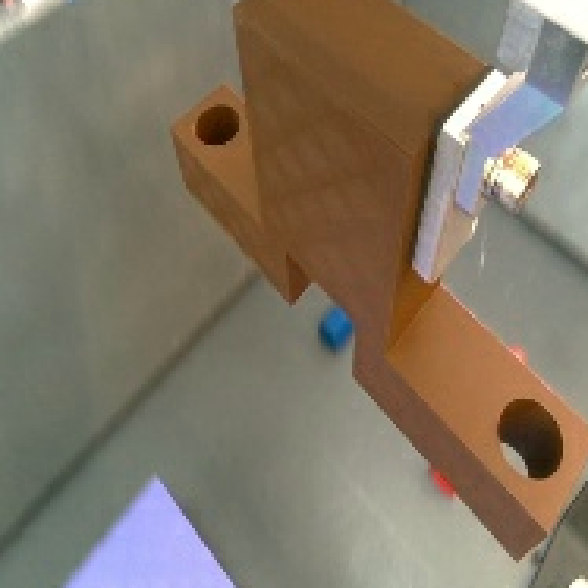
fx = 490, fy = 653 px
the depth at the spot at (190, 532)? 29.3 centimeters
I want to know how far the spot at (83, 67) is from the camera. 33.9 centimeters
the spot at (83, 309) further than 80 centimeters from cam no
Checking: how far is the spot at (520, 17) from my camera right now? 9.2 centimeters
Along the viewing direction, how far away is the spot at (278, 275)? 21.4 centimeters
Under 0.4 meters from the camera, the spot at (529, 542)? yes
